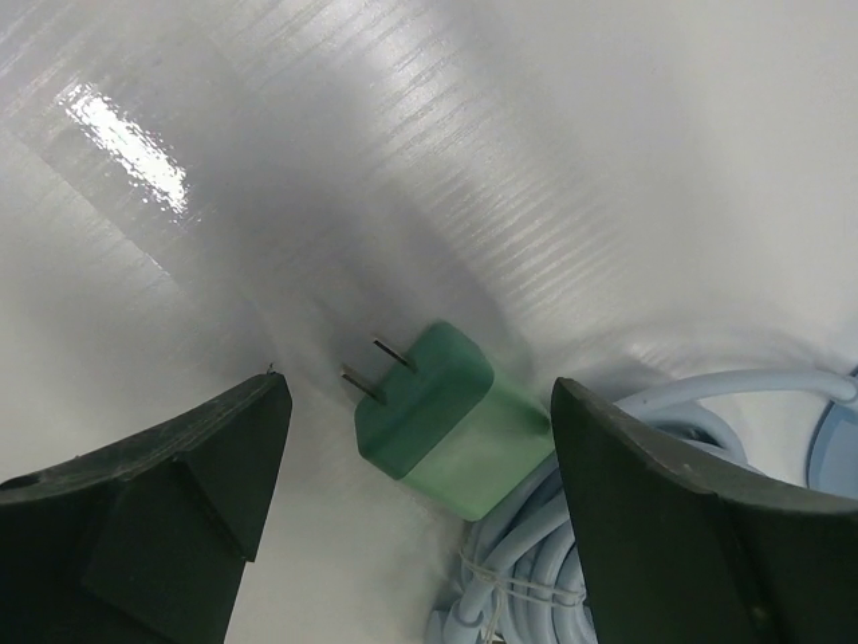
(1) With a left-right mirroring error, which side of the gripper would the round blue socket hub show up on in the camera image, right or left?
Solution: Left.
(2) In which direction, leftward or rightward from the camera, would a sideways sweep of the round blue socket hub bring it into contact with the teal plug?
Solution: Leftward.
